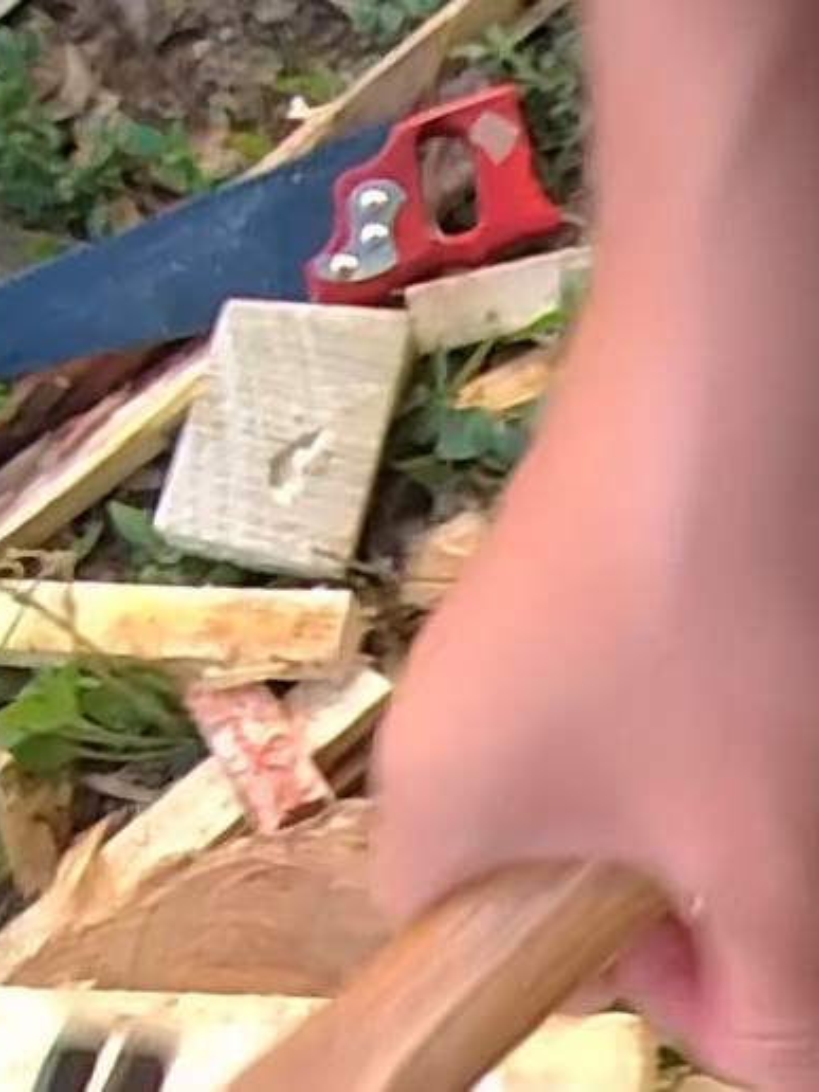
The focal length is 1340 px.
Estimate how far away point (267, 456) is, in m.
0.624
